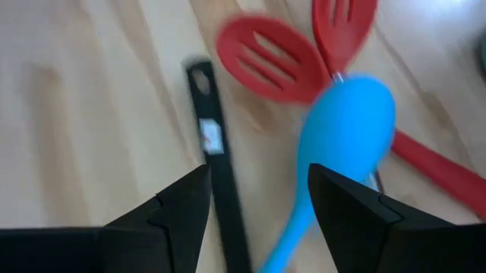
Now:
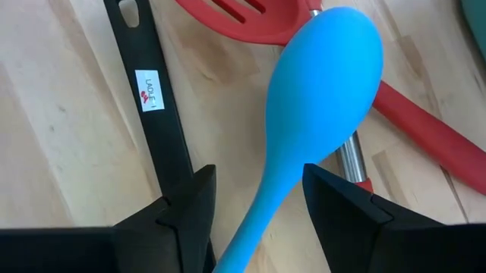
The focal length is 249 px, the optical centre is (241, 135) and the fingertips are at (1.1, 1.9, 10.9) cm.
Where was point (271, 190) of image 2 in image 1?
[299, 217]
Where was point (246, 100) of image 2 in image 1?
[283, 147]
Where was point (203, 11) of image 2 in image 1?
[251, 82]
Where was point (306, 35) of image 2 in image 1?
[327, 98]
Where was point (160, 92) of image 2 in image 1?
[218, 137]
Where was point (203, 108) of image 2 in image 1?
[250, 153]
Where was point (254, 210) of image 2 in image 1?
[286, 234]
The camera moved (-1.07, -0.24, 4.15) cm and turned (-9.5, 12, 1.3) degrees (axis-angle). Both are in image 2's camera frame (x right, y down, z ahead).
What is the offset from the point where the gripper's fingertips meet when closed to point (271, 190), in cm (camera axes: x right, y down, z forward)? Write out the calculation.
Match in image 1: (299, 217)
Lens distortion: small
Without the rotation = (299, 217) rotated by (9.5, -12, -1.3) degrees = (246, 171)
Disparity in x = 246 - 271 = -25 px
Pixels from centre = 246 - 241 = 5 px
Depth = (focal length × move right - pixels from centre × move ahead) / disparity = (249 × (-1.07) - 5 × 4.15) / (-25) = (-266.43 - 20.75) / (-25) = -287.18 / (-25) = 11.5 cm
Right of the camera = (x - centre x) × depth / focal length = (271 - 241) × 11.5 / 249 = 1.4 cm
Down from the camera = (y - centre y) × depth / focal length = (190 - 135) × 11.5 / 249 = 2.5 cm
From the fingertips = (right, down, depth) - fingertips = (1.4, 2.5, 11.5) - (1.1, 1.9, 10.9) = (0.3, 0.6, 0.6) cm
If I closed now, would that point be between the fingertips? yes
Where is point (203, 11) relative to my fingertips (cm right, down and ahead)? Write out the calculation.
Match in image 1: (251, 82)
Lens distortion: small
Without the rotation = (251, 82) rotated by (9.5, -12, -1.3) degrees = (196, 36)
Disparity in y = 36 - 11 = 25 px
Pixels from centre = 36 - 135 = -99 px
Depth = (focal length × move down - pixels from centre × move ahead) / disparity = (249 × (-0.24) - (-99) × 4.15) / 25 = (-59.76 - (-410.85)) / 25 = 351.09 / 25 = 14.0 cm
Right of the camera = (x - centre x) × depth / focal length = (203 - 241) × 14.0 / 249 = -2.1 cm
Down from the camera = (y - centre y) × depth / focal length = (11 - 135) × 14.0 / 249 = -7.0 cm
From the fingertips = (right, down, depth) - fingertips = (-2.1, -7.0, 14.0) - (1.1, 1.9, 10.9) = (-3.2, -8.9, 3.1) cm
If I closed now, would that point be between the fingertips? no
